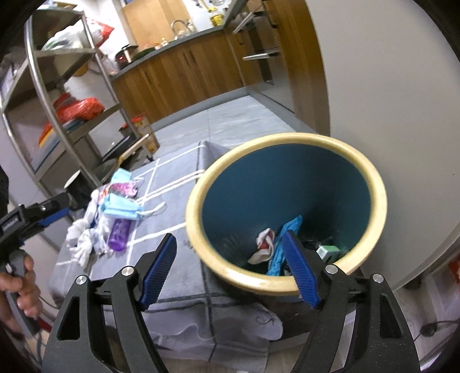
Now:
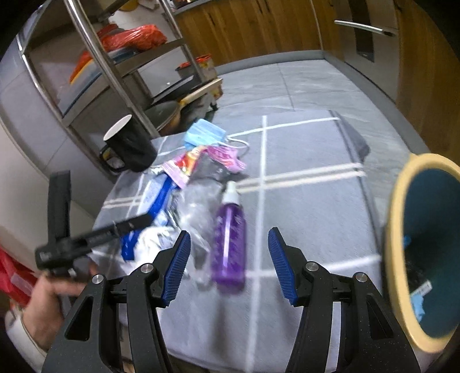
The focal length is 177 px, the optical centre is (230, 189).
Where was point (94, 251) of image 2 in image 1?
[61, 263]
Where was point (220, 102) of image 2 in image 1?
[157, 155]
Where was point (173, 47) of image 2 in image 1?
[112, 112]
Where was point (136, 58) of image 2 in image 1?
[83, 127]
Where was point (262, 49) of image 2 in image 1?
[192, 99]
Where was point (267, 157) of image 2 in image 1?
[151, 184]
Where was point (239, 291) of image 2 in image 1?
[123, 254]
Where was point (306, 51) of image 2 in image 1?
[231, 92]
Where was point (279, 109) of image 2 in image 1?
hidden
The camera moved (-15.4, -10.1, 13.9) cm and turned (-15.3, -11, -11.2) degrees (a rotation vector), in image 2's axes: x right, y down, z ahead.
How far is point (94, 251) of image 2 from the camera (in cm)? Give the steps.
Match in image 1: (61, 263)
Lens distortion: too large to triangulate
Depth ≈ 26.6 cm
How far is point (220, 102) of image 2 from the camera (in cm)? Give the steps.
Match in image 1: (157, 155)
Lens distortion: too large to triangulate
Depth ≈ 98.9 cm
